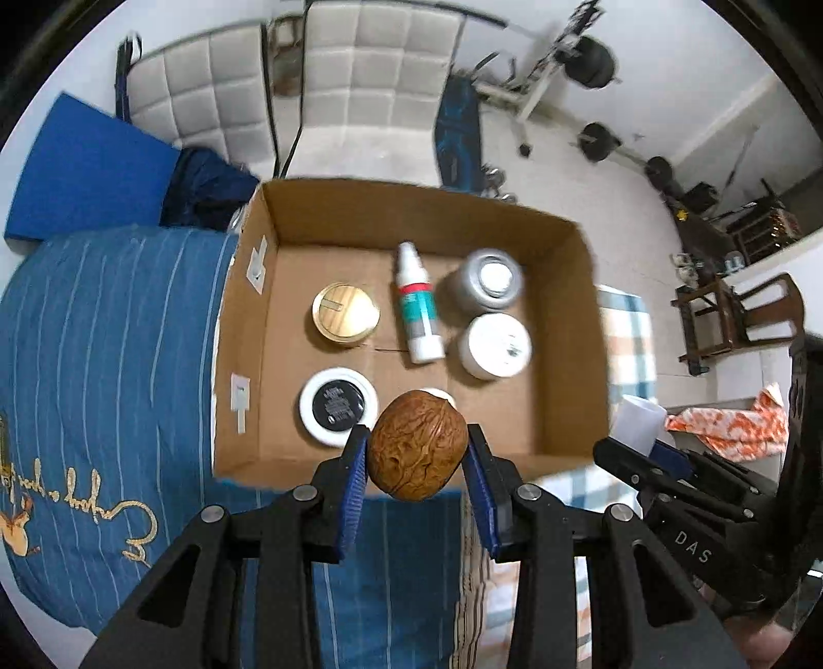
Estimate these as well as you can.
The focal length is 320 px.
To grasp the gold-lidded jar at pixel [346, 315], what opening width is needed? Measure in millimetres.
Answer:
The gold-lidded jar at pixel [346, 315]: about 67 millimetres.
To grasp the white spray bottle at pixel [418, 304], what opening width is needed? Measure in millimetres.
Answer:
The white spray bottle at pixel [418, 304]: about 36 millimetres.
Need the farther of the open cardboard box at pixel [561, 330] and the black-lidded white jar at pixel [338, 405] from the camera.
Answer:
The open cardboard box, it's more distant.
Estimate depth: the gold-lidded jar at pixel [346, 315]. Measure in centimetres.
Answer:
The camera is 30.2 centimetres from the gold-lidded jar at pixel [346, 315].
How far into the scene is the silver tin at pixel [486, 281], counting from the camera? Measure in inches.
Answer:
12.3 inches or so.
